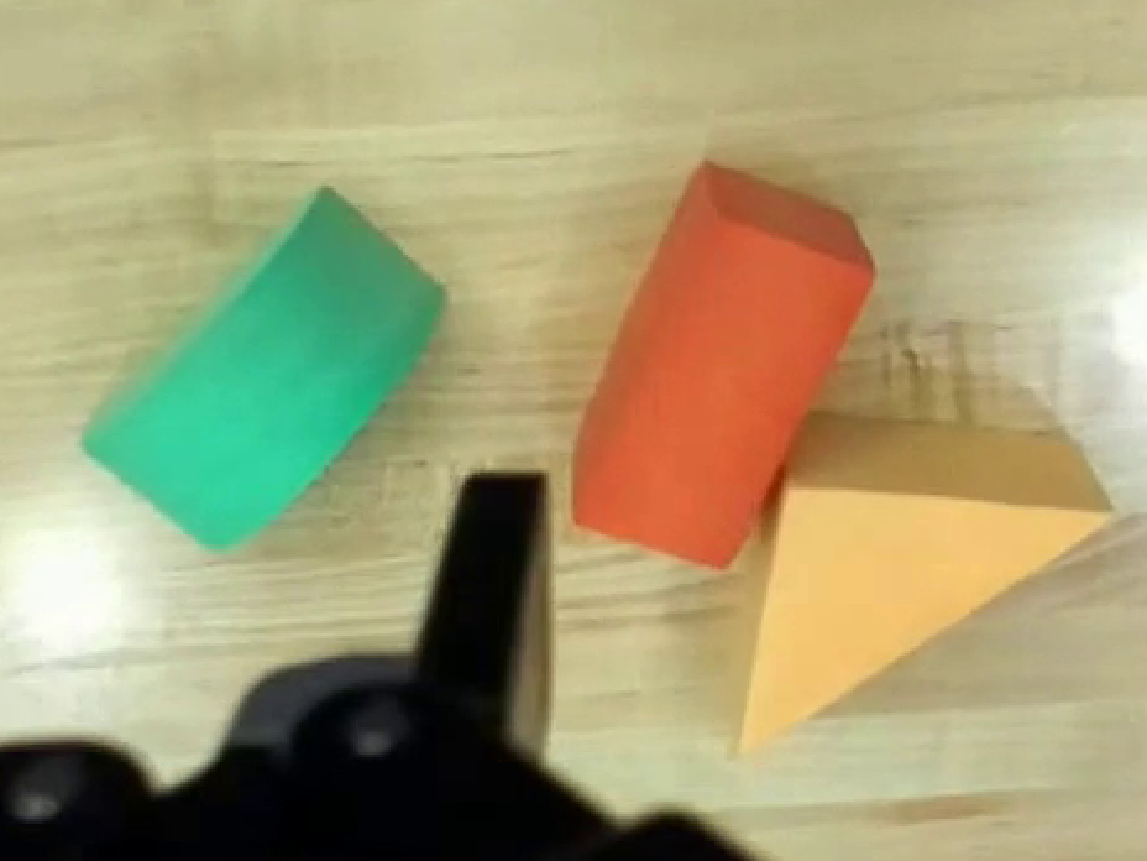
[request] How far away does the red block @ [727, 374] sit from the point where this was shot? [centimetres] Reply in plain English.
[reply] The distance from the camera to the red block @ [727, 374] is 36.5 cm.
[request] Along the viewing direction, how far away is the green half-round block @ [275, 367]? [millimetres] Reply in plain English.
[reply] The distance from the camera to the green half-round block @ [275, 367] is 361 mm.
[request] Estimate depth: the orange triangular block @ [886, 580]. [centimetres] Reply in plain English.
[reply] From where the picture was taken, the orange triangular block @ [886, 580] is about 39.1 cm away.
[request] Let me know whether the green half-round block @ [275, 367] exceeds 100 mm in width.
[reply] No.
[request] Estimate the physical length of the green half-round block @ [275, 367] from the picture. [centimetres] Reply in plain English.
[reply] The maximum extent of the green half-round block @ [275, 367] is roughly 7.5 cm.
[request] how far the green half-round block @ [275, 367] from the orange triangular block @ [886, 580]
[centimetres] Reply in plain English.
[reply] The real-world distance between the green half-round block @ [275, 367] and the orange triangular block @ [886, 580] is approximately 13.6 cm.
